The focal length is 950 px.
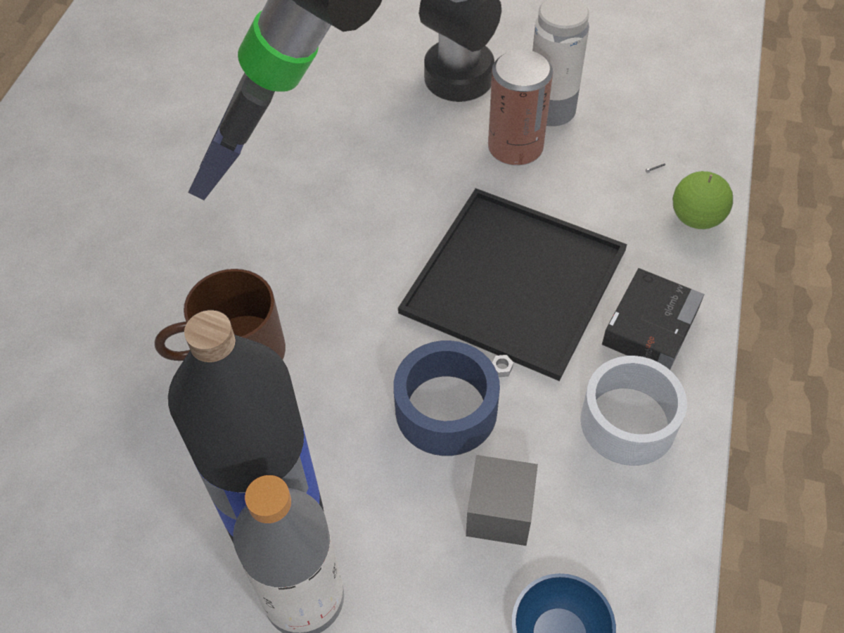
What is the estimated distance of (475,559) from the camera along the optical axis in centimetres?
84.5

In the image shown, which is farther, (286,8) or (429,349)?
(429,349)

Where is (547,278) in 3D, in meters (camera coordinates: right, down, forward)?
(0.134, -0.041, 1.016)

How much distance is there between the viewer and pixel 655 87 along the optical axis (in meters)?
1.185

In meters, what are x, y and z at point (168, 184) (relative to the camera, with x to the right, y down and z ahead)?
(-0.295, -0.154, 1.106)

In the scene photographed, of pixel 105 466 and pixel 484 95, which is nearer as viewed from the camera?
pixel 105 466

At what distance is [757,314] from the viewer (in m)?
1.737

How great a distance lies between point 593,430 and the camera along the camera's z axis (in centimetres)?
88.3

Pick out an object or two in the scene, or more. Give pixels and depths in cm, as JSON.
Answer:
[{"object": "tray", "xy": [514, 283], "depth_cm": 101.3}]

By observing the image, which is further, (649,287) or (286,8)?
(649,287)

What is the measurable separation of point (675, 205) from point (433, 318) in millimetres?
297

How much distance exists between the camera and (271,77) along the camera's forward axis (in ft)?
2.506

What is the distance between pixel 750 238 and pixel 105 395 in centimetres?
132.4

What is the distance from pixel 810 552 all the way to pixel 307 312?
0.948 meters

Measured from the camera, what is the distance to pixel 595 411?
873 mm

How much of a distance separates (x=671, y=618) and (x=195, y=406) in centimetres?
44.9

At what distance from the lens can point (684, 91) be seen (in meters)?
1.181

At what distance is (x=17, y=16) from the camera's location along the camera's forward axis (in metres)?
2.255
